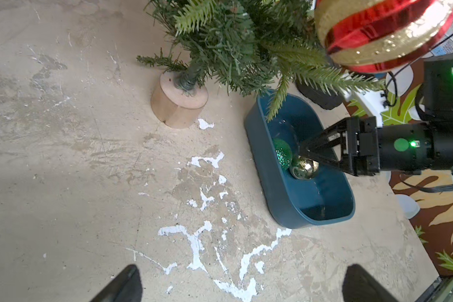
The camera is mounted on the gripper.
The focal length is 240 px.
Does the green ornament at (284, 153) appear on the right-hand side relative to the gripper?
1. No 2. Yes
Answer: 2. Yes
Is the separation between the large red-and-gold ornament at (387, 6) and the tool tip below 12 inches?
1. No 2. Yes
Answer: 2. Yes
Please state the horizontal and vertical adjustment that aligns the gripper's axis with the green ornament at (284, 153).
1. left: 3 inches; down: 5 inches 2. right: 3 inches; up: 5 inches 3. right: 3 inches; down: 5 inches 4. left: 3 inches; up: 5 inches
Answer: 3. right: 3 inches; down: 5 inches
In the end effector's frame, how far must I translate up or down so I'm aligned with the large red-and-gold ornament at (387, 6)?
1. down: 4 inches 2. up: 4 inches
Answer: 2. up: 4 inches
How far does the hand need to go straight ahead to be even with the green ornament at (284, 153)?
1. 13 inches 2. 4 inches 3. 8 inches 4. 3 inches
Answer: 1. 13 inches
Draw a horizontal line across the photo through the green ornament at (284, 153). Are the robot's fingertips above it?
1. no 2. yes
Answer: 1. no
